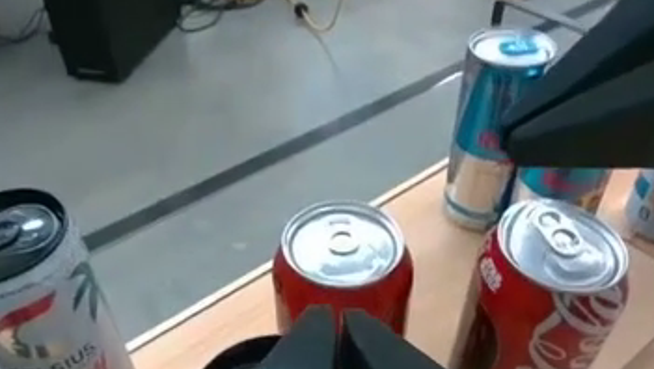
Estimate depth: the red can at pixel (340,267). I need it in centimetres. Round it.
26 centimetres
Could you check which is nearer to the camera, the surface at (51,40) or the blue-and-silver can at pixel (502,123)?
the blue-and-silver can at pixel (502,123)
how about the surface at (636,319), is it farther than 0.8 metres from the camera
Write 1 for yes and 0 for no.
0
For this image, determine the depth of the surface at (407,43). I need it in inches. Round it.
101 inches
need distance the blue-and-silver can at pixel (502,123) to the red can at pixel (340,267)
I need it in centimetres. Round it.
12 centimetres
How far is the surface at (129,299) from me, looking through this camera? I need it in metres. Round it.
1.53 metres
